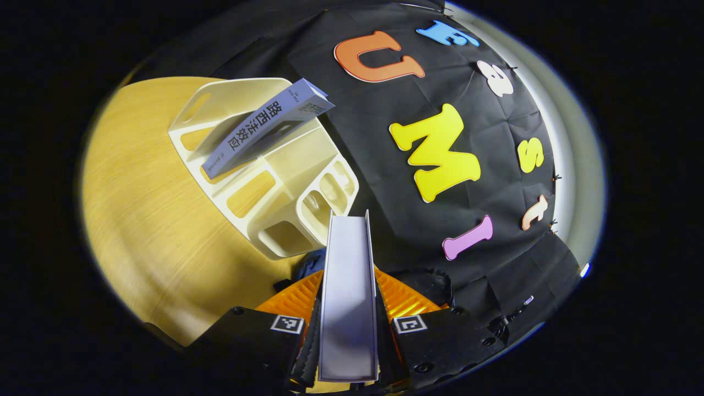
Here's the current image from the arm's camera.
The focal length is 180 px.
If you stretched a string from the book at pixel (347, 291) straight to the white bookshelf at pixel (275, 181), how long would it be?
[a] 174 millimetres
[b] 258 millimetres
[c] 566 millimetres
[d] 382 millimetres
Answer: [d] 382 millimetres
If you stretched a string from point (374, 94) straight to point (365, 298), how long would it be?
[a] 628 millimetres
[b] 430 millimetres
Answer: [a] 628 millimetres
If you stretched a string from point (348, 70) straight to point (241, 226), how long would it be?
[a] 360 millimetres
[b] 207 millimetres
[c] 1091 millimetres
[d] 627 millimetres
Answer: [d] 627 millimetres
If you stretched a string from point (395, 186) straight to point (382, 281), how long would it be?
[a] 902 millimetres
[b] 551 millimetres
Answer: [b] 551 millimetres
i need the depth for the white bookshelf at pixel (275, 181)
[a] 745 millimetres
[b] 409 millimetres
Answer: [b] 409 millimetres
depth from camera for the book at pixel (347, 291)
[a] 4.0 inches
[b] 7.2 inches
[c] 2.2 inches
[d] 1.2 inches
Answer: [a] 4.0 inches
